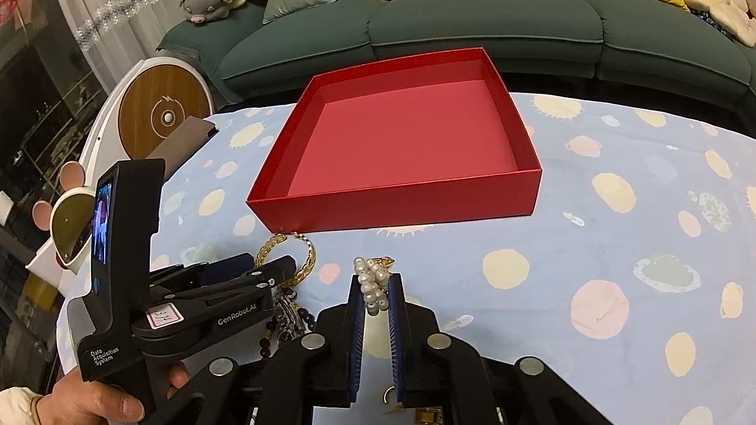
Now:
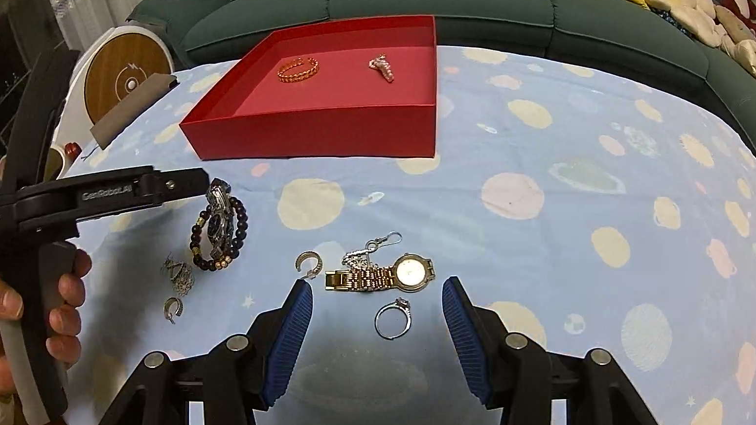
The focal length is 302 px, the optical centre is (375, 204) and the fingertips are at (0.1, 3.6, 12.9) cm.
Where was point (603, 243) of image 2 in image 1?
[674, 352]
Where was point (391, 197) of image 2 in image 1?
[480, 321]
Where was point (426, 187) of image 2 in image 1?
[515, 309]
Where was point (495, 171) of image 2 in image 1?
[583, 280]
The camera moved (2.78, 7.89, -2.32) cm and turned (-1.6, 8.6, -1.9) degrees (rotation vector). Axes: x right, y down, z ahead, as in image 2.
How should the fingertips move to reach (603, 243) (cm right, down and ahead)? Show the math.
In image 1: (674, 352)
Lens distortion: too large to triangulate
Depth by eye ≈ 16.4 cm
Right of the camera ≈ 15.8 cm
Down from the camera ≈ 2.7 cm
Offset = (right, down, depth) - fingertips = (15.8, 2.7, 16.4) - (0.1, 3.6, 12.9) = (15.7, -0.9, 3.5) cm
Between the fingers? no
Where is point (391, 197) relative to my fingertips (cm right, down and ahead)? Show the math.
In image 1: (480, 321)
Lens distortion: too large to triangulate
Depth by eye ≈ 21.4 cm
Right of the camera = (x - centre x) × depth / focal length = (391 - 375) × 21.4 / 302 = 1.1 cm
Down from the camera = (y - centre y) × depth / focal length = (197 - 204) × 21.4 / 302 = -0.5 cm
Offset = (right, down, depth) - fingertips = (1.1, -0.5, 21.4) - (0.1, 3.6, 12.9) = (1.0, -4.1, 8.5) cm
Between the fingers? no
